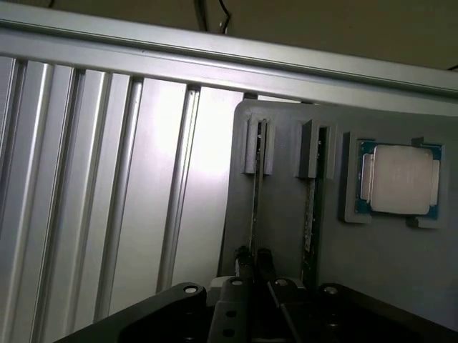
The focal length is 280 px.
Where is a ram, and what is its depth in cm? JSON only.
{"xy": [255, 207], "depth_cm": 17.5}
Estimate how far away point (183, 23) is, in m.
1.039
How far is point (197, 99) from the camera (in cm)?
19.5
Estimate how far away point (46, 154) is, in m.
0.190
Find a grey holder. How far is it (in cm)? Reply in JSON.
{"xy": [286, 236], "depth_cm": 18.3}
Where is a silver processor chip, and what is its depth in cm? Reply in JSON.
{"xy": [401, 179], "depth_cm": 17.1}
